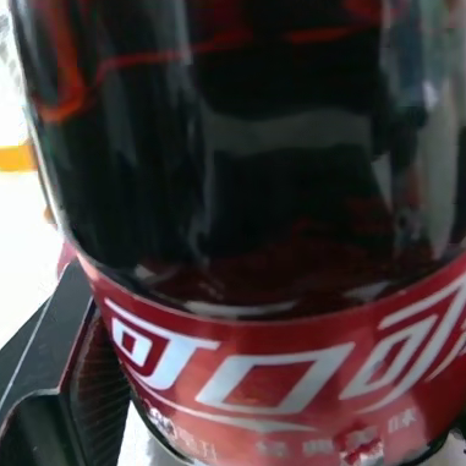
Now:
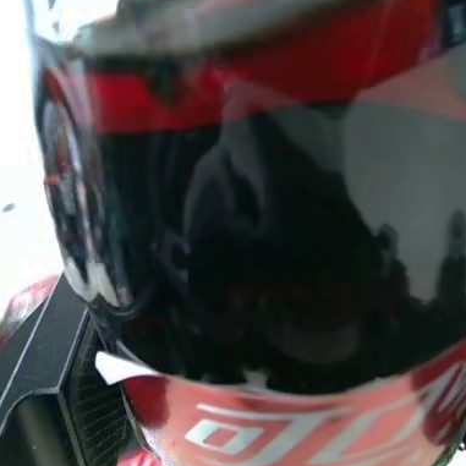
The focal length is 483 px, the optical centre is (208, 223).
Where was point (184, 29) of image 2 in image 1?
out of view
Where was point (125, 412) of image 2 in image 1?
on the gripper
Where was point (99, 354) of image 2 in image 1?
moved
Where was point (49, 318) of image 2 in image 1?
on the gripper
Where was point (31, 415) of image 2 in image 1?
on the gripper
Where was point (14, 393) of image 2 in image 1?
on the gripper
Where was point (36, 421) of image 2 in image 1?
on the gripper
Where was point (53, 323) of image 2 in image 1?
on the gripper
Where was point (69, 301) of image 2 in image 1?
on the gripper
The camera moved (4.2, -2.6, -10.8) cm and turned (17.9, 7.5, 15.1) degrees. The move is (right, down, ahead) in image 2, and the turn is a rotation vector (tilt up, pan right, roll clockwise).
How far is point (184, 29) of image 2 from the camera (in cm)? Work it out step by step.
Match in image 1: out of view, so can't triangulate
Depth ≈ 4.6 cm
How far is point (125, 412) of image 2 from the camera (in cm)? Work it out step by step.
Match in image 1: it moves with the camera, so can't triangulate
Depth ≈ 7.2 cm
